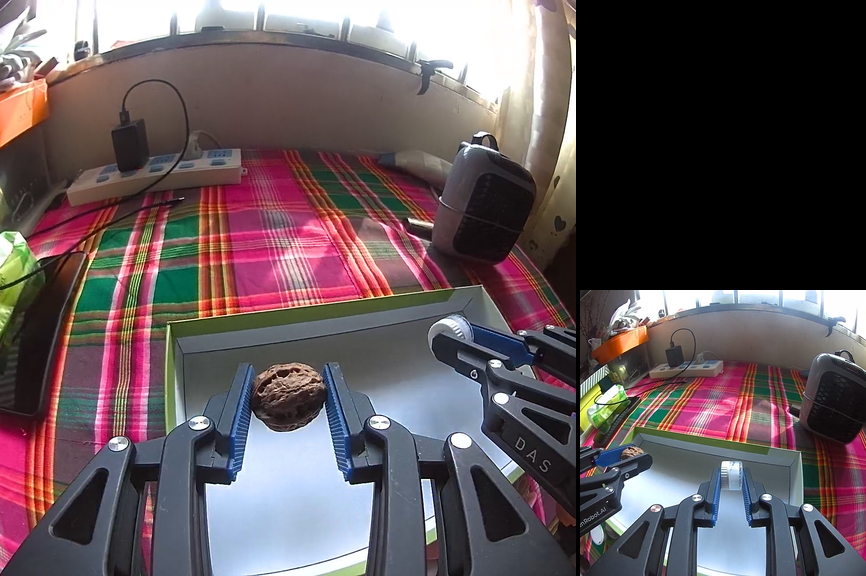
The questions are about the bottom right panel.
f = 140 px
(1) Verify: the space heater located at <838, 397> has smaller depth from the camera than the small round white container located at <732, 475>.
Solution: no
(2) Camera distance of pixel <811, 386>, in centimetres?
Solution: 15.0 cm, roughly.
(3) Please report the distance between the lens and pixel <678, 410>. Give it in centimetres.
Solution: Around 25.6 cm.
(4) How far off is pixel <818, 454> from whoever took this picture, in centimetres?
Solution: The camera is 16.7 cm from pixel <818, 454>.
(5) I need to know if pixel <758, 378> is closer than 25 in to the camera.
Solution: yes
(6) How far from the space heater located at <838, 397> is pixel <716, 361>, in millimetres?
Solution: They're about 341 mm apart.
